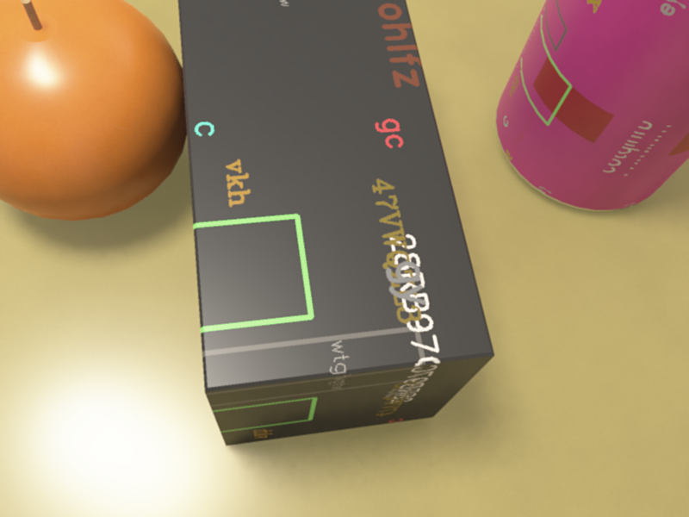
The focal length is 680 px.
(1) what is distance of the box at (322, 220) to the camera
Solution: 17.4 cm.
(2) what is distance of pixel (590, 118) to the camera
Solution: 22.3 cm.
(3) what is distance of pixel (333, 504) to the camera
Solution: 21.4 cm.
(4) what is distance of pixel (204, 52) to the camera
Solution: 19.3 cm.
(5) what is distance of pixel (367, 402) to the camera
Solution: 19.1 cm.
(6) what is distance of pixel (340, 97) to the camera
Solution: 19.1 cm.
(7) how far away is pixel (135, 413) from the camera in this shot
Solution: 22.0 cm.
